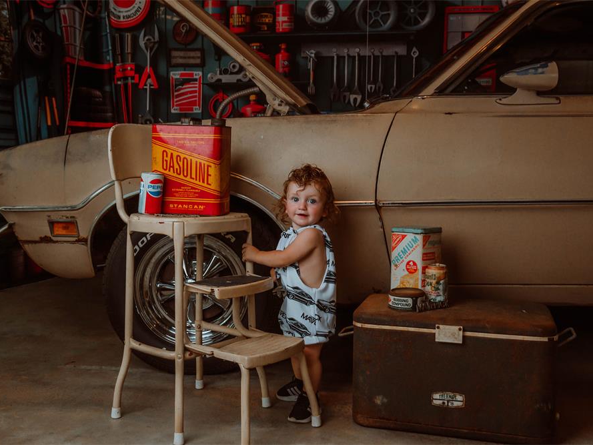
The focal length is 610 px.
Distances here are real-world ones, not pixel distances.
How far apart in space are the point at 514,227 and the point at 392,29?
3.09 metres

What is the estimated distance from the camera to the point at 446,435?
2.03 m

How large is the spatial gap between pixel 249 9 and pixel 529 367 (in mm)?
4118

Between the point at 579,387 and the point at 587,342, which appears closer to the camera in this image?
the point at 579,387

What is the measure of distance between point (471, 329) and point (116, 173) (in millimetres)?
1334

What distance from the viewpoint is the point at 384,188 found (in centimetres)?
238

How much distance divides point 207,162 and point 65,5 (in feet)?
11.6

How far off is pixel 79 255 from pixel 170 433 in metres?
0.98

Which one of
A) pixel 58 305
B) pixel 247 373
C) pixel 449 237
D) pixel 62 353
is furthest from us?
pixel 58 305

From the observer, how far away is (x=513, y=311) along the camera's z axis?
206 cm

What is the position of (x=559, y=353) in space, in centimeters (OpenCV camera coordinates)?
(130, 65, 303)

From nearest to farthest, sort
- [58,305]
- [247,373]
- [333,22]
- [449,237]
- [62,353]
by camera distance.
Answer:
[247,373] → [449,237] → [62,353] → [58,305] → [333,22]

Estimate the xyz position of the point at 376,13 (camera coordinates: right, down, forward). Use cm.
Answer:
(66, -173, 507)

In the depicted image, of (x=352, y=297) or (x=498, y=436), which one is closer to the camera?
(x=498, y=436)

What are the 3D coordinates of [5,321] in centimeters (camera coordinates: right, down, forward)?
(-167, 57, 348)

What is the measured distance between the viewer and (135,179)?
254 centimetres

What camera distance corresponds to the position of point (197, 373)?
2.42 m

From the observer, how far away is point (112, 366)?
8.97 feet

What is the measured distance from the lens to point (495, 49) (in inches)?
100

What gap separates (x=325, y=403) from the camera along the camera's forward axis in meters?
2.32

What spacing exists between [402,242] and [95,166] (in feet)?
4.36

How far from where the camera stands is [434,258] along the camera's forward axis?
2.23 meters

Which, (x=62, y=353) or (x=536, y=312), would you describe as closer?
(x=536, y=312)
